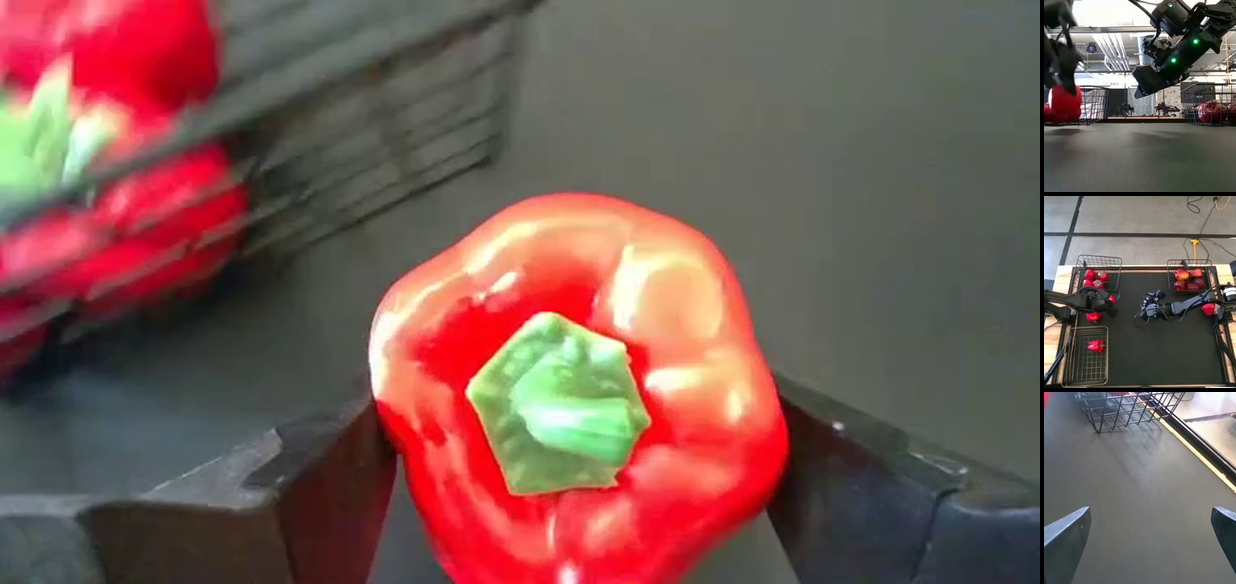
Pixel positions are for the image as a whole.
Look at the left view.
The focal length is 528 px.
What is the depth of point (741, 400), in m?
0.078
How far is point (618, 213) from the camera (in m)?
0.090
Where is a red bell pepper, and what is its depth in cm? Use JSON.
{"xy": [575, 381], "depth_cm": 8.1}
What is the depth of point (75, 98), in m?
0.150
